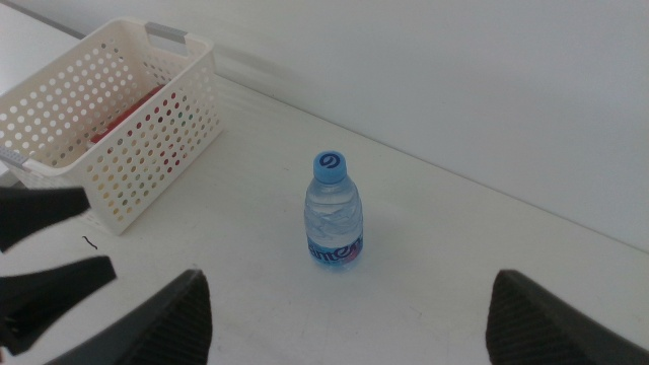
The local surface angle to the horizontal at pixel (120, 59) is 89 deg.
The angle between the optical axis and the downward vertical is 39 deg.
